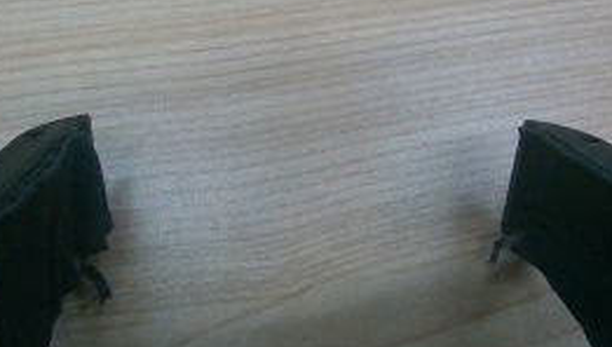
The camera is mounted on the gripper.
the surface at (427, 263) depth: 10.8 centimetres
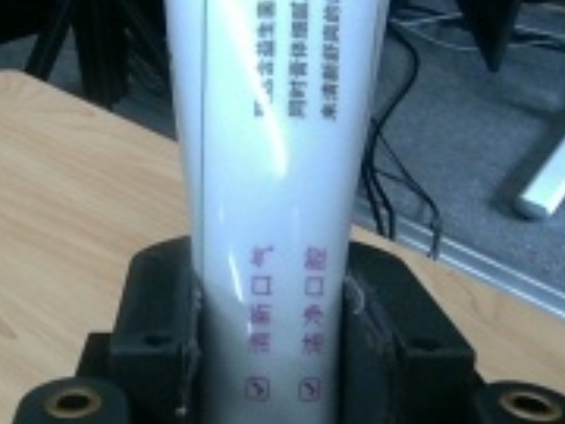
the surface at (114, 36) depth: 149.2 centimetres
